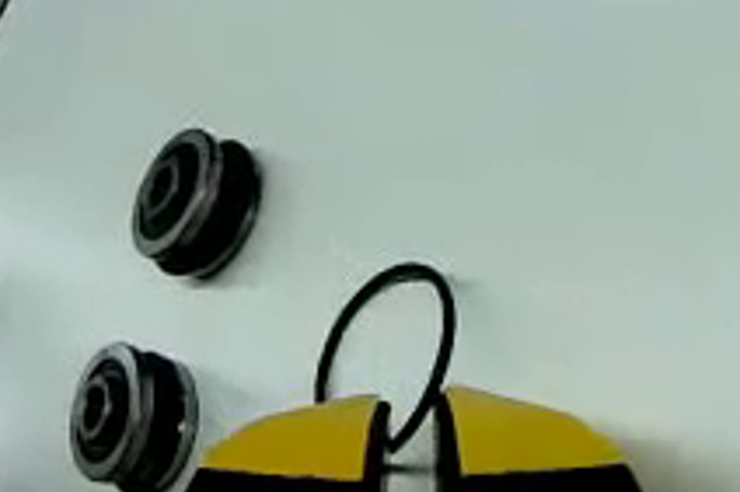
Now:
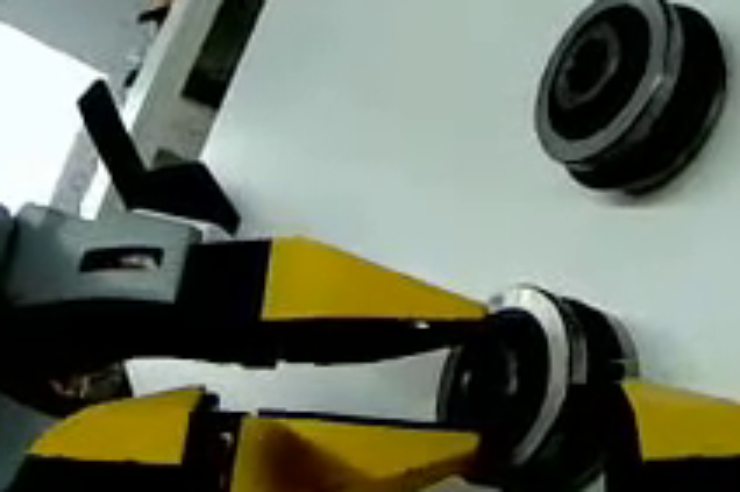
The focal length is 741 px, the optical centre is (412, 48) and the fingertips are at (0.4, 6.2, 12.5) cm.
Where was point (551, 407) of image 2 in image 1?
[133, 427]
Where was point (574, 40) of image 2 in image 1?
[155, 166]
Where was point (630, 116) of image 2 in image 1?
[182, 225]
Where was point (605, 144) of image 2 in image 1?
[168, 244]
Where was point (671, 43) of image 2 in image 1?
[213, 173]
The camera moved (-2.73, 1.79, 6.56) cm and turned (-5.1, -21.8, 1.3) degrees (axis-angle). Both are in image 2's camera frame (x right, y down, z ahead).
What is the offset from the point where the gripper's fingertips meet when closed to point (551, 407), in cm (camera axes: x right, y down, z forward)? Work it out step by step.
Same point in image 1: (133, 427)
Lens distortion: too large to triangulate
Depth by eye ≈ 11.7 cm
Right of the camera ≈ 2.4 cm
Down from the camera ≈ 6.3 cm
Offset = (right, down, depth) - fingertips = (2.4, 6.3, 11.7) - (0.4, 6.2, 12.5) = (2.0, 0.1, -0.8) cm
Is that point where the fingertips would close? maybe
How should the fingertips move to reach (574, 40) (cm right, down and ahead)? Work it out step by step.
Same point in image 1: (155, 166)
Lens distortion: too large to triangulate
Depth by eye ≈ 16.4 cm
Right of the camera = (x - centre x) * depth / focal length = (574 - 412) * 16.4 / 741 = 3.6 cm
Down from the camera = (y - centre y) * depth / focal length = (40 - 48) * 16.4 / 741 = -0.2 cm
Offset = (right, down, depth) - fingertips = (3.6, -0.2, 16.4) - (0.4, 6.2, 12.5) = (3.2, -6.4, 3.9) cm
Is that point where the fingertips would close? no
